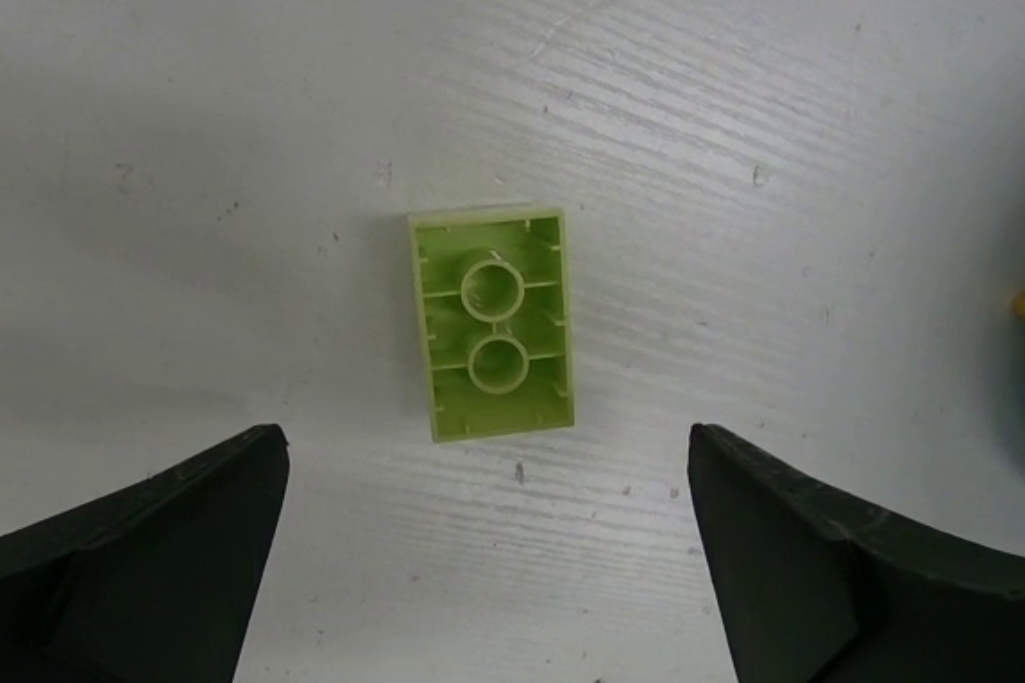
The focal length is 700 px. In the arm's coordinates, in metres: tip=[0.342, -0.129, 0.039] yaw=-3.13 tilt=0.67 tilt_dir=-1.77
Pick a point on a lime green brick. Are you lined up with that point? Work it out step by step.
Lime green brick: pixel (491, 322)
Where the gripper would land if it went straight down: (480, 436)
Gap right in the image ~ 0.002 m
Gap up in the image ~ 0.024 m
Image right, in the arm's axes = (cos(yaw), sin(yaw)) = (cos(-3.13), sin(-3.13)) = (-1.000, -0.012)
Image up, in the arm's axes = (-sin(yaw), cos(yaw)) = (0.012, -1.000)
Move = gap right * image right + gap up * image up = 0.002 * (-1.000, -0.012) + 0.024 * (0.012, -1.000) = (-0.002, -0.024) m
New position = tip + move = (0.342, -0.129) + (-0.002, -0.024) = (0.340, -0.153) m
Length of the move = sqrt((-0.002)**2 + (-0.024)**2) = 0.024 m
Lined up (within 0.02 m)? 0.024 >= 0.02, so no
